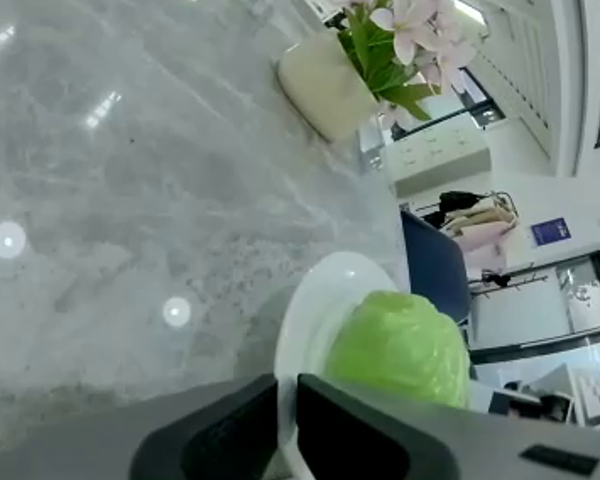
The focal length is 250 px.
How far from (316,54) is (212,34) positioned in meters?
0.113

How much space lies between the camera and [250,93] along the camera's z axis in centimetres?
23.9

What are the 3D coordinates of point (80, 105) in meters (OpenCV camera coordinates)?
(-0.123, -0.080, 0.109)

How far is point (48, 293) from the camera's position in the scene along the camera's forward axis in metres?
0.079

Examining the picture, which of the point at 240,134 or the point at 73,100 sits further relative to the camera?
the point at 240,134

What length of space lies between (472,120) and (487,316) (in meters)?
2.724

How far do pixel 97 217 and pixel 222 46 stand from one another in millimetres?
224

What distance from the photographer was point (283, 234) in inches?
8.40

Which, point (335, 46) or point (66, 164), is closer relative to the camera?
point (66, 164)

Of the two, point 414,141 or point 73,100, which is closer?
point 73,100

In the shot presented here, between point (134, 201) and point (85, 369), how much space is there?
0.088 metres

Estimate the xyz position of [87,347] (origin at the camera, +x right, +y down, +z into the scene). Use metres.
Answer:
(-0.095, 0.047, 0.087)

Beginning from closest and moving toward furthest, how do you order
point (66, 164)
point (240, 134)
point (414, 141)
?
point (66, 164), point (240, 134), point (414, 141)

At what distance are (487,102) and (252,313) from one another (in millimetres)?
5458

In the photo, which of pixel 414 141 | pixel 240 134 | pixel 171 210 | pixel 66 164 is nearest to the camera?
pixel 66 164

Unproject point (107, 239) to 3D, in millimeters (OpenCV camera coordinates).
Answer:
(-95, -2, 108)

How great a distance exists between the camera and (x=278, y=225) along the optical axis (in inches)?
8.35

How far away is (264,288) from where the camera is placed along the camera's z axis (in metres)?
0.181

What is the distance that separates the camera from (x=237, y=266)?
16.8 centimetres

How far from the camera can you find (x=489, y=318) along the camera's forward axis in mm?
2634

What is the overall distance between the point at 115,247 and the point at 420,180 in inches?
157.48

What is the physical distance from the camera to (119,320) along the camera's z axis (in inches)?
4.02

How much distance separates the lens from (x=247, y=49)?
0.854 feet
